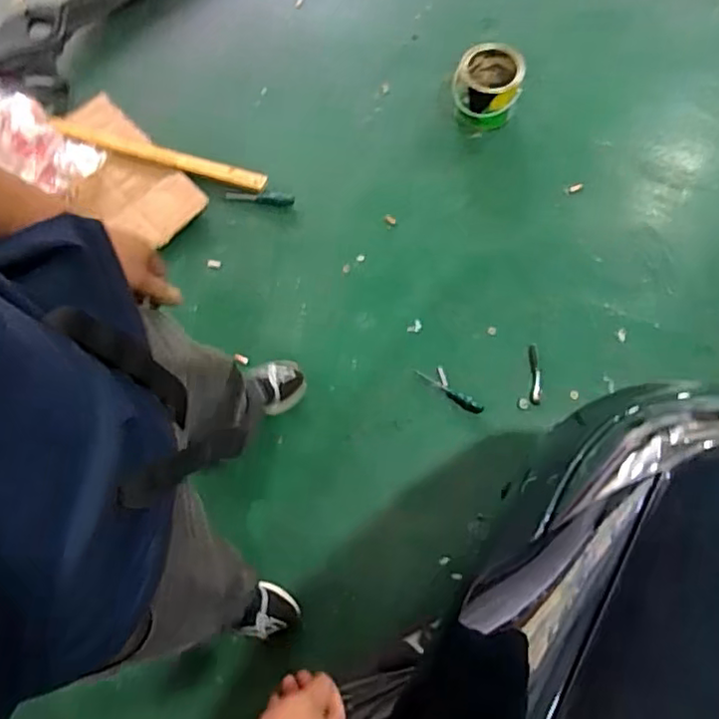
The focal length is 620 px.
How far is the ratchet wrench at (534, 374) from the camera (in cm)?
145.2
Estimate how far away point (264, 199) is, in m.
1.652
